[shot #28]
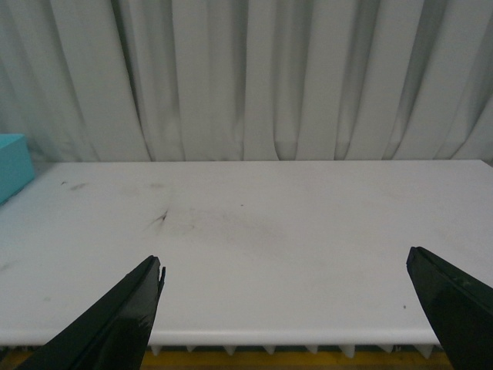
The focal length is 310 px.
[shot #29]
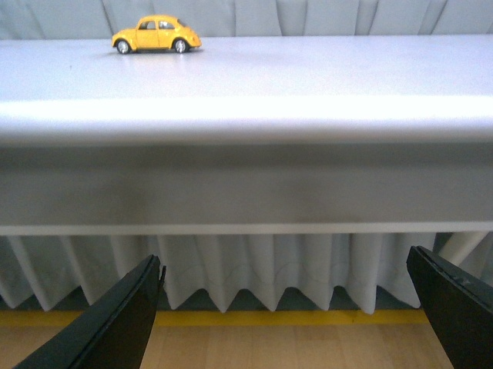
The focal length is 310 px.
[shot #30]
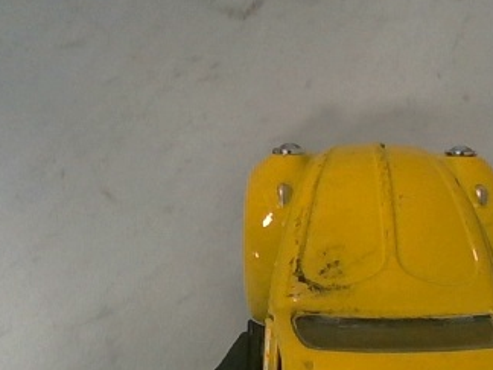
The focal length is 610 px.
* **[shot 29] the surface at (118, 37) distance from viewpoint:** 41.1 cm
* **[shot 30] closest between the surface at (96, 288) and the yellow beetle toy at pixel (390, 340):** The yellow beetle toy at pixel (390, 340)
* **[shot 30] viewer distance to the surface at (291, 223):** 9.7 cm
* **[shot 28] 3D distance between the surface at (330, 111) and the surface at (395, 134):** 16.8 cm
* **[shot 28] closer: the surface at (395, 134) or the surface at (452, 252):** The surface at (452, 252)
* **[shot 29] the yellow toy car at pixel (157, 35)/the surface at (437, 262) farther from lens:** The yellow toy car at pixel (157, 35)
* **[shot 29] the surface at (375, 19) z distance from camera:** 54.0 cm
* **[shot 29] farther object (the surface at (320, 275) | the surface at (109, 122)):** The surface at (320, 275)
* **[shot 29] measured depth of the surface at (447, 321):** 8.3 cm
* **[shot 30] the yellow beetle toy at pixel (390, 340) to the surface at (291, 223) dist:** 2.5 cm
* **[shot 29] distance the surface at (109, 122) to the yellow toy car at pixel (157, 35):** 26.0 cm
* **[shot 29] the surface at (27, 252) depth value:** 84.0 cm
